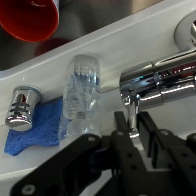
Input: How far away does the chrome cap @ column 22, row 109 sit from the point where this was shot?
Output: Around 27.2 cm.
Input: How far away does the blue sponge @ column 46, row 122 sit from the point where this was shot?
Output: Around 28.8 cm.
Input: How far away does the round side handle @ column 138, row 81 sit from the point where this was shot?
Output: Around 19.8 cm.
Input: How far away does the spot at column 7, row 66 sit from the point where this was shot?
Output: Around 30.5 cm.
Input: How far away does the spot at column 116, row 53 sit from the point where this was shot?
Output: Around 25.4 cm.
